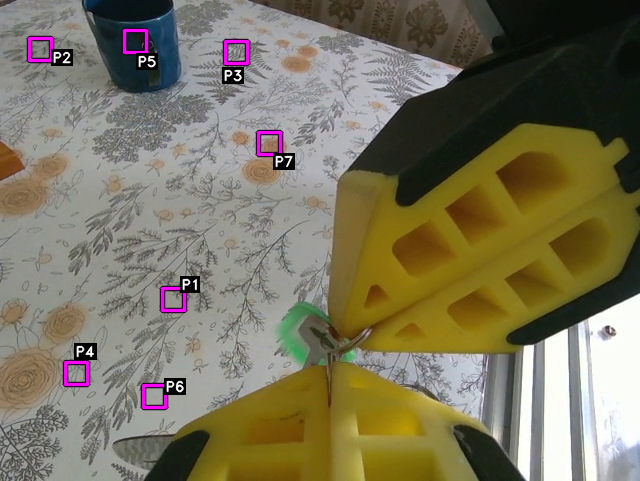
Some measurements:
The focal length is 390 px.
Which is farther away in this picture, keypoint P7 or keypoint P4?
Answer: Keypoint P7
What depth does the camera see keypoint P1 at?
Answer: 311 millimetres
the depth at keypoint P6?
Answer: 267 millimetres
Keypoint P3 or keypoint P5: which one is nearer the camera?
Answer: Keypoint P5
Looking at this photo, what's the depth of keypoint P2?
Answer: 481 millimetres
